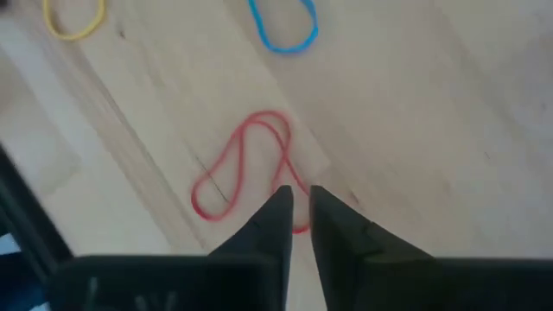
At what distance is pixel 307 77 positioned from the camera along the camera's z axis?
16.2 centimetres

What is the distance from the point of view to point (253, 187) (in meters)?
0.172

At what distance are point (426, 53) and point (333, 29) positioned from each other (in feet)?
0.172

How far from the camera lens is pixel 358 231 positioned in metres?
0.068

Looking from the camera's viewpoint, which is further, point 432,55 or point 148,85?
point 148,85

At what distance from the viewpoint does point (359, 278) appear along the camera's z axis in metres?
0.062

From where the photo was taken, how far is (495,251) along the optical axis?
0.505 ft

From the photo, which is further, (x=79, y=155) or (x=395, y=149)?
(x=79, y=155)

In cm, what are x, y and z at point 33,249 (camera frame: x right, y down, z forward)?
(-17.1, 6.6, 19.7)

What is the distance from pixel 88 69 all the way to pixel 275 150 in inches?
5.29

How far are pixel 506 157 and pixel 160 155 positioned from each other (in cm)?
20.0

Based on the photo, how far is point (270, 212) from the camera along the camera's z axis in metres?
0.077

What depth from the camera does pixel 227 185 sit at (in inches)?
6.85

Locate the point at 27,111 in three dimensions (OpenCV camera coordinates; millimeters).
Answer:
(-172, -30, 192)

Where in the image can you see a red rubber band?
(241,164)

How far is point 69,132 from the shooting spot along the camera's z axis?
18.9 cm

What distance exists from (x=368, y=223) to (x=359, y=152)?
93mm
